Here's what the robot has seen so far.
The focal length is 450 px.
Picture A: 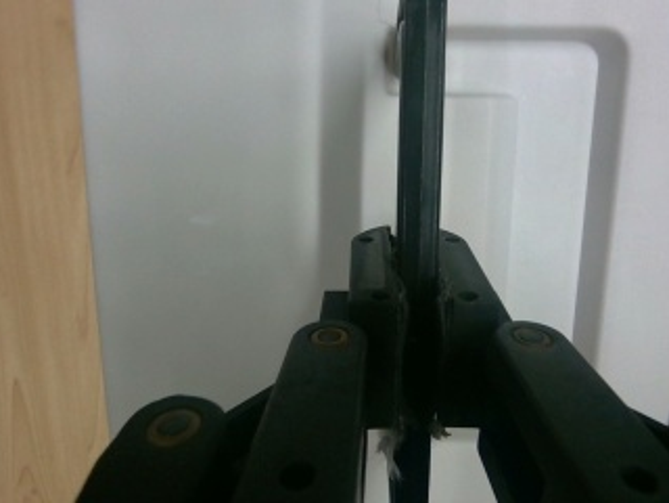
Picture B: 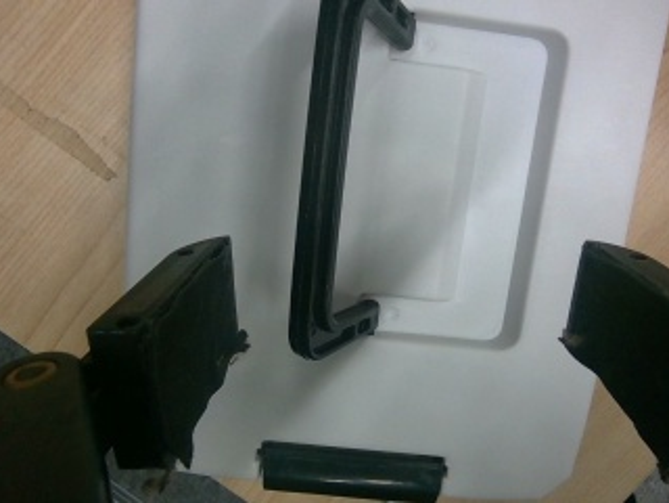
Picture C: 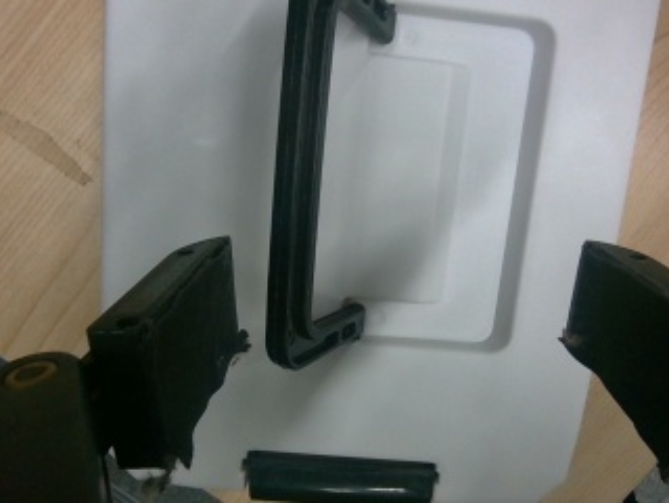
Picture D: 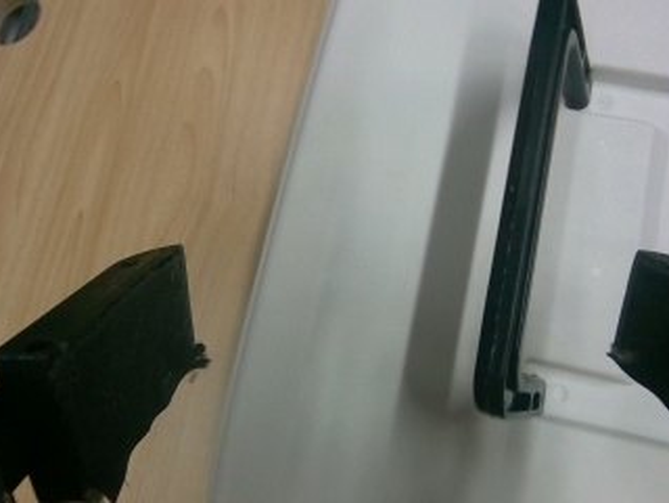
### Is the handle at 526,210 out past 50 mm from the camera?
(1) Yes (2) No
(1) Yes

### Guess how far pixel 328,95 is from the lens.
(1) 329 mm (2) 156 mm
(2) 156 mm

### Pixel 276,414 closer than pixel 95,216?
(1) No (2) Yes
(2) Yes

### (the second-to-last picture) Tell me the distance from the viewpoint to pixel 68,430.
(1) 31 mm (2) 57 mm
(2) 57 mm

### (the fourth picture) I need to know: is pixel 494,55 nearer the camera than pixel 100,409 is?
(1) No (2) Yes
(1) No

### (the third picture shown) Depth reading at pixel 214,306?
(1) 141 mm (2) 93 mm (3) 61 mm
(2) 93 mm

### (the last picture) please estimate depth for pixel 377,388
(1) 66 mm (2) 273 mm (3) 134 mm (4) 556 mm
(3) 134 mm

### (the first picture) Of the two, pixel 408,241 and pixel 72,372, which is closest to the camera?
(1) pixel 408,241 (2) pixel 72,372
(1) pixel 408,241

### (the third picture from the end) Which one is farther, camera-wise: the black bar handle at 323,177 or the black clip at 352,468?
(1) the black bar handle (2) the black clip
(2) the black clip

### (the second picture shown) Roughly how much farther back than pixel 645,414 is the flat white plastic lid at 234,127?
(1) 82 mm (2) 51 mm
(1) 82 mm

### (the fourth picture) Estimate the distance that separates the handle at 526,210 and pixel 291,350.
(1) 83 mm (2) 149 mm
(1) 83 mm

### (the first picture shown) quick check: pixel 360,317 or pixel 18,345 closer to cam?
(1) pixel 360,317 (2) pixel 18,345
(1) pixel 360,317

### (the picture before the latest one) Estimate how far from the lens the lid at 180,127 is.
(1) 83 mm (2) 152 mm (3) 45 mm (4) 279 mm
(2) 152 mm

